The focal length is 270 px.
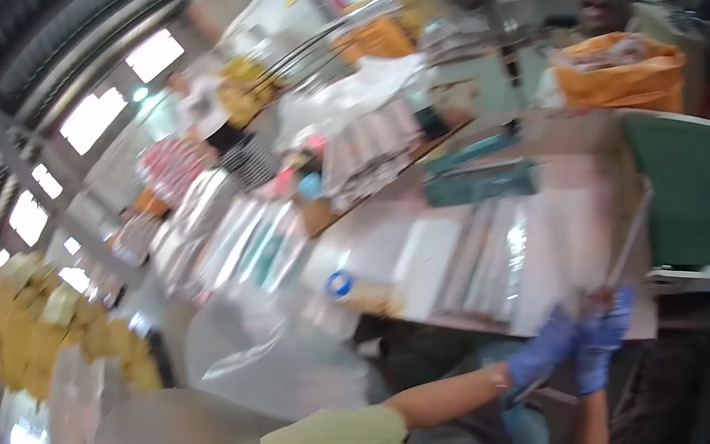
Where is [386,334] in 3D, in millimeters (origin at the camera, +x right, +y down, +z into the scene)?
(117, 428, 972)

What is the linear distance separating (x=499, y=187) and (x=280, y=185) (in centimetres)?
101.3

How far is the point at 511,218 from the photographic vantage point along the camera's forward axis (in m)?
0.542

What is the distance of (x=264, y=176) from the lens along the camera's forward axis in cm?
134.2

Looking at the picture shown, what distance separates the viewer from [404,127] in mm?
741

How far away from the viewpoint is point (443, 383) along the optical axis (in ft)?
0.967

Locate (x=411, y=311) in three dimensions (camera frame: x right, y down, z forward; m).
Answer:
(0.129, 0.204, 0.592)

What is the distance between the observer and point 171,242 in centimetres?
184.2

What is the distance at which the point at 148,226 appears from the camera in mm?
5263

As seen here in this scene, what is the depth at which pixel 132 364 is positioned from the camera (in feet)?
6.654

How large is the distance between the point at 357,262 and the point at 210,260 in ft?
3.343

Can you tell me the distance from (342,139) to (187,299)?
1398mm

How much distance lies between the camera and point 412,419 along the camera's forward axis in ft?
0.943

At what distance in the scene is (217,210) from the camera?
1683mm

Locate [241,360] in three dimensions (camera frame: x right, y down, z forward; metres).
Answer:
(-0.229, 0.280, 0.469)
